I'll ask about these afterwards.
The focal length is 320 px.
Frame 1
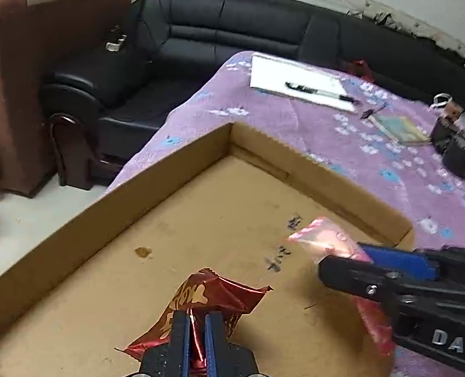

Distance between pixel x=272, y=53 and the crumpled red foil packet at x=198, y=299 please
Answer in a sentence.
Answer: The straight-line distance between pixel x=272, y=53 and the crumpled red foil packet at x=198, y=299 is 1.431 metres.
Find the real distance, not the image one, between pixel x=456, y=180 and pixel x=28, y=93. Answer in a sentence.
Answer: The vector from pixel x=456, y=180 to pixel x=28, y=93 has a length of 1.347 metres.
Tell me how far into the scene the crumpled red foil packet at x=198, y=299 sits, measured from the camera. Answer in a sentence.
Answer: The camera is separated from the crumpled red foil packet at x=198, y=299 by 0.130 metres.
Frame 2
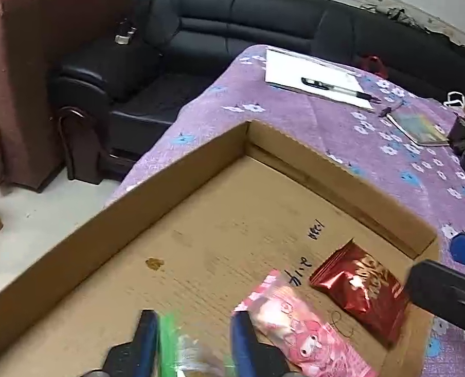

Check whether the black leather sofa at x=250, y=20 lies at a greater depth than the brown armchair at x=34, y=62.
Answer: yes
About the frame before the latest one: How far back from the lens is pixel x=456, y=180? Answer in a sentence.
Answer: Looking through the camera, pixel x=456, y=180 is about 0.427 metres away.
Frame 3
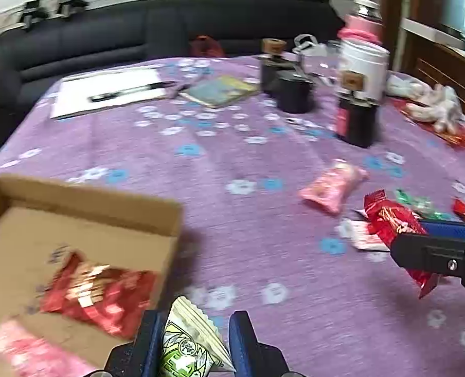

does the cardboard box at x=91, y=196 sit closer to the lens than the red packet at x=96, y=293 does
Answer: no
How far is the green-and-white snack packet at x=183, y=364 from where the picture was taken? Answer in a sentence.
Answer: The distance between the lens and the green-and-white snack packet at x=183, y=364 is 0.089 metres.
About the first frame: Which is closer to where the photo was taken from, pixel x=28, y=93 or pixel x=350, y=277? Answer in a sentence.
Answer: Measured from the camera, the closer of pixel x=28, y=93 and pixel x=350, y=277 is pixel x=350, y=277.
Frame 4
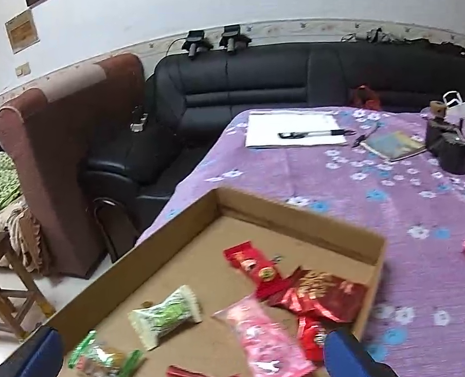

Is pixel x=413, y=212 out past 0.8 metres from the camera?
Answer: no
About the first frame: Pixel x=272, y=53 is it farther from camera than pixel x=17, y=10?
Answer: yes
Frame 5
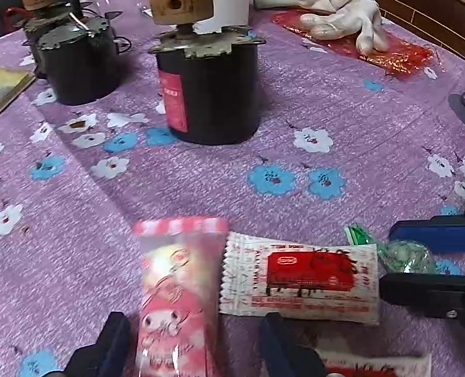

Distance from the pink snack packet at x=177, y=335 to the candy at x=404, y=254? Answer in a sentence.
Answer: The segment joining the candy at x=404, y=254 and the pink snack packet at x=177, y=335 has a length of 0.117 metres.
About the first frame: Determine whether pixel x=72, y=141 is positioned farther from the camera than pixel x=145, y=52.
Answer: no
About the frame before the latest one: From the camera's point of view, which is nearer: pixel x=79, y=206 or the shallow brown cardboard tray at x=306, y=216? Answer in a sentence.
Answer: In the comparison between pixel x=79, y=206 and the shallow brown cardboard tray at x=306, y=216, the closer to the camera is the shallow brown cardboard tray at x=306, y=216.
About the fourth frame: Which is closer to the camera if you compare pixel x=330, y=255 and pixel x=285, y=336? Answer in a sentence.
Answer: The nearer to the camera, of pixel x=330, y=255 and pixel x=285, y=336, is pixel x=285, y=336.
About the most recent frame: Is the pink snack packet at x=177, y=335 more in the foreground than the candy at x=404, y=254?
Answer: yes
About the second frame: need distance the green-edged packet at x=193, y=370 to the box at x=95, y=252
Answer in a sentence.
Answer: The 3D distance between the green-edged packet at x=193, y=370 and the box at x=95, y=252 comes to 0.103 metres.
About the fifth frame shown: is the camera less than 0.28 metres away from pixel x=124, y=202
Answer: yes
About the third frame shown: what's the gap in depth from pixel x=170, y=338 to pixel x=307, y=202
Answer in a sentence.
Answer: Measured from the camera, pixel x=307, y=202 sits behind pixel x=170, y=338 by 0.206 metres.
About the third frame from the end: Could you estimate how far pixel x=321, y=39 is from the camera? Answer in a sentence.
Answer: From where the picture was taken, pixel x=321, y=39 is about 1.478 metres away.
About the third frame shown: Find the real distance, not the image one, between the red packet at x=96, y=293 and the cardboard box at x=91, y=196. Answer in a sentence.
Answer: The vector from the red packet at x=96, y=293 to the cardboard box at x=91, y=196 has a length of 0.095 metres.
